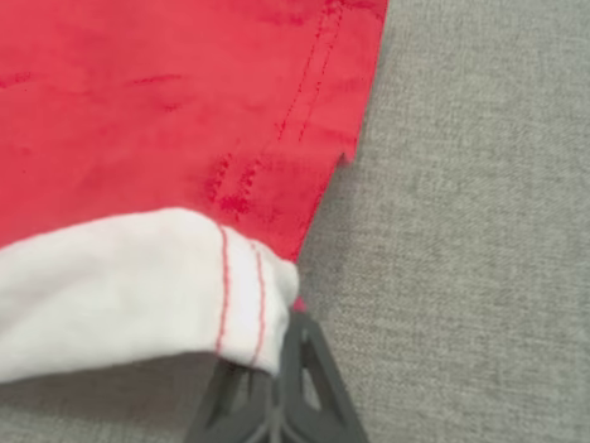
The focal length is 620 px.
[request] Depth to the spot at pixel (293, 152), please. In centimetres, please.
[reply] about 14.3 centimetres
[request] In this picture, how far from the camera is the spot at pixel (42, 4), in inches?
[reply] about 7.4 inches
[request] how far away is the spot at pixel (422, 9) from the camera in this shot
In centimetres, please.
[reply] about 19.7 centimetres
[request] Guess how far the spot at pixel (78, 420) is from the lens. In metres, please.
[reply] about 0.112 metres
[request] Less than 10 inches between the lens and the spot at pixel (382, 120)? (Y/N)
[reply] Y
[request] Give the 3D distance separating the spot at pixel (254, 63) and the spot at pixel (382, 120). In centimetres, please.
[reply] about 3.7 centimetres
